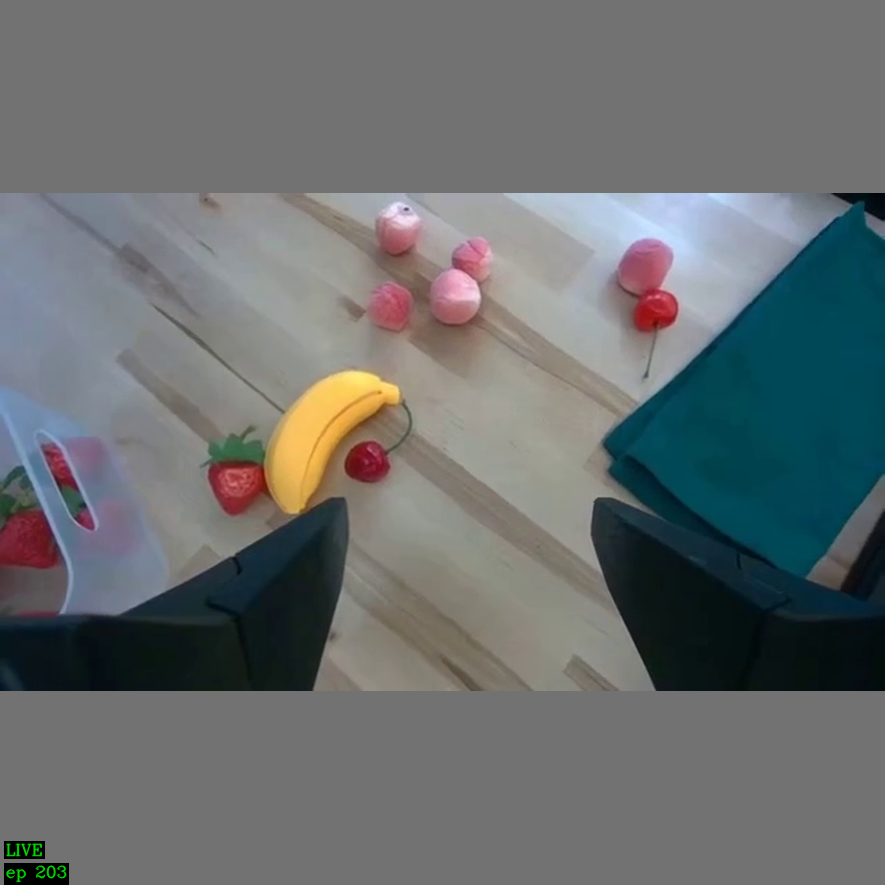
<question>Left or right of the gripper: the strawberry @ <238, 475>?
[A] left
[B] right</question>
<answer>A</answer>
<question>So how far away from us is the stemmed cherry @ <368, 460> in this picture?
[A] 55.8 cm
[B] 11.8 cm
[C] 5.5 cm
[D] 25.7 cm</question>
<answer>D</answer>
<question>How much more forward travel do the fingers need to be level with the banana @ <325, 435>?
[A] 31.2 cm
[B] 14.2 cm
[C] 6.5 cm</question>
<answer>B</answer>
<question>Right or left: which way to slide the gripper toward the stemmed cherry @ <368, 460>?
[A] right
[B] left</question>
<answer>B</answer>
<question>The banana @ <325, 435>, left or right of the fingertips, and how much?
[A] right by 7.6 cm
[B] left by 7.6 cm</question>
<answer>B</answer>
